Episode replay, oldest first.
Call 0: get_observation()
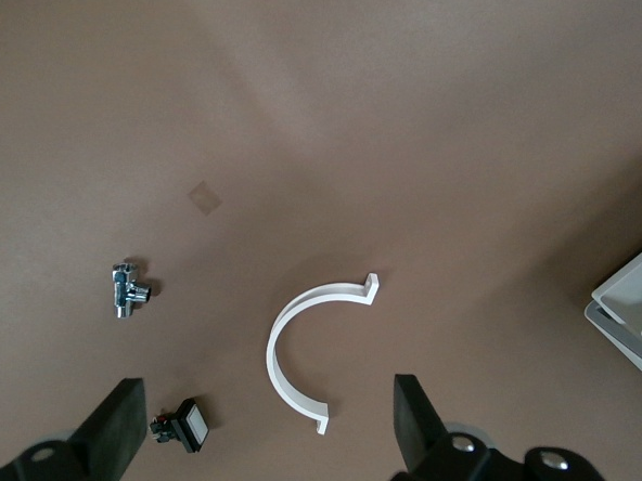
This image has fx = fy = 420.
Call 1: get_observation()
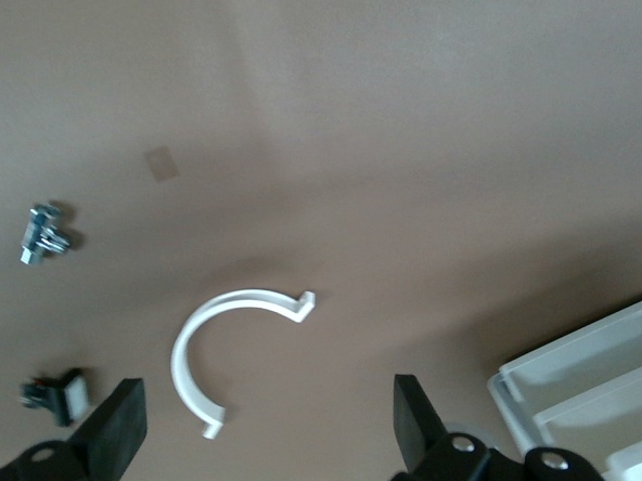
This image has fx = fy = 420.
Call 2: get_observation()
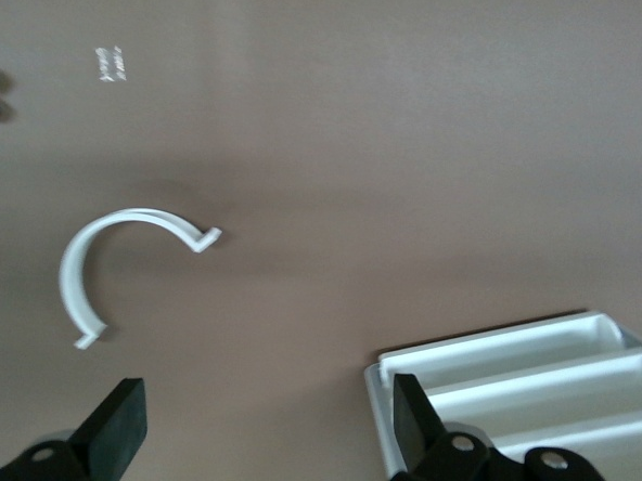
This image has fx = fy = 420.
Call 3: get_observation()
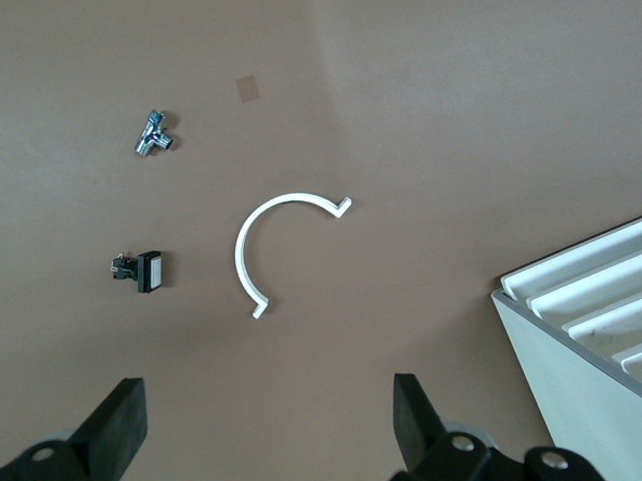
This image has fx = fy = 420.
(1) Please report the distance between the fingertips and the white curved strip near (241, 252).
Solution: That's about 38.7 centimetres.
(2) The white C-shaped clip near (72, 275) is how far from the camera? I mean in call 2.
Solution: I'd estimate 43.9 centimetres.
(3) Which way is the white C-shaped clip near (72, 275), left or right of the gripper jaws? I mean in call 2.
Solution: Left, as far as I can tell.
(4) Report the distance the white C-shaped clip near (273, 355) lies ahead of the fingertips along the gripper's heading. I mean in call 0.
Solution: Something like 28.4 centimetres.
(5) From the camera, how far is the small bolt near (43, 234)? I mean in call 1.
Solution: Maybe 38.8 centimetres.
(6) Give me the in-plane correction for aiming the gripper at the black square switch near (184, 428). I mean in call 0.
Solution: Correction is 11.7 centimetres left and 19.1 centimetres down.
